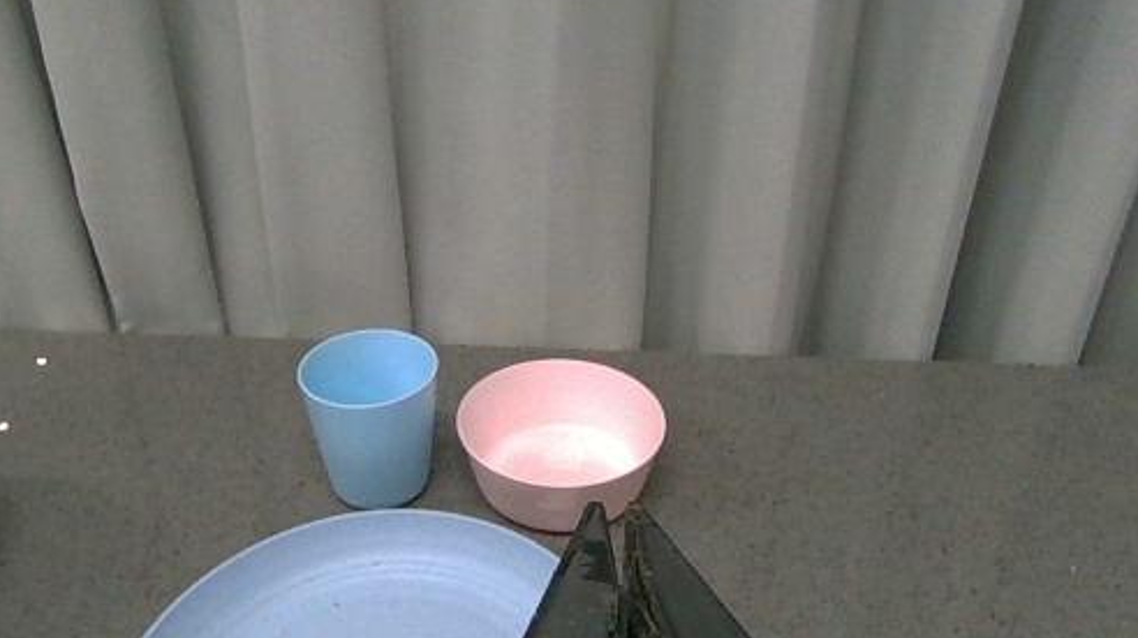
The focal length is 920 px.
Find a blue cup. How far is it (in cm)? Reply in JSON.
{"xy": [366, 382], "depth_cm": 55.1}
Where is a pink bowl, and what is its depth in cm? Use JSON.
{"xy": [556, 433], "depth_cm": 58.6}
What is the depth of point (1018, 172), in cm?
62.2
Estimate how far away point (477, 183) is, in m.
0.628
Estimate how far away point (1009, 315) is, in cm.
66.6
